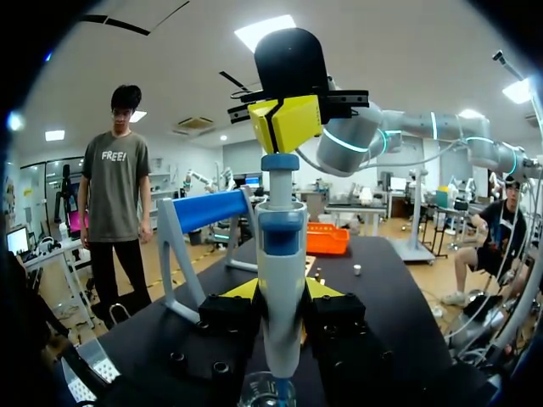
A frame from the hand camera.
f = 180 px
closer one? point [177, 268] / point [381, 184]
Point [177, 268]
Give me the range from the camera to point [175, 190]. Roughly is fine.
Approx. 4.5 metres
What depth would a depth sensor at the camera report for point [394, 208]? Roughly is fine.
Approx. 4.5 metres
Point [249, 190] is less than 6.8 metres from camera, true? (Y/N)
Y
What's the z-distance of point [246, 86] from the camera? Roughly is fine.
Approx. 2.3 metres
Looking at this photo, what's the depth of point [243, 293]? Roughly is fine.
Approx. 0.1 metres
